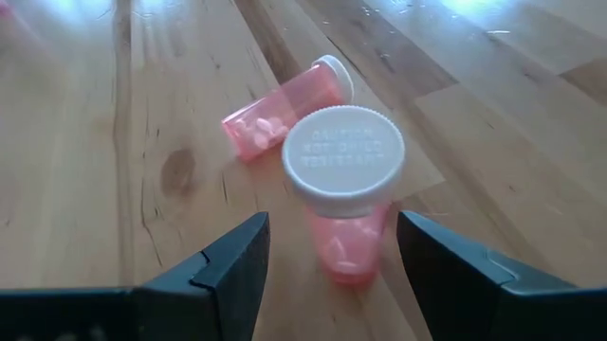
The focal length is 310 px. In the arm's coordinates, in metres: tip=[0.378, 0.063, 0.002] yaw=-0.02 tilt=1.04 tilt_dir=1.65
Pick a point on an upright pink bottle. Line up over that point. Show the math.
Upright pink bottle: pixel (341, 192)
Going straight down, the gripper lands at: (339, 223)
Error right in the image ≈ 0.003 m
Error up in the image ≈ -0.019 m (measured in the arm's xy plane; from this camera angle, the point appears above the landing spot)
Image right, in the arm's axes = (cos(yaw), sin(yaw)) = (cos(-0.02), sin(-0.02)) = (1.000, -0.020)
Image up, in the arm's axes = (-sin(yaw), cos(yaw)) = (0.020, 1.000)
Move = error right * image right + error up * image up = 0.003 * (1.000, -0.020) + (-0.019) * (0.020, 1.000) = (0.003, -0.019) m
Target = tip + move = (0.378, 0.063) + (0.003, -0.019) = (0.381, 0.044) m
Length of the move = sqrt(0.003^2 + (-0.019)^2) = 0.019 m
Lined up before moving (within 0.02 m)? 0.019 < 0.02, so yes
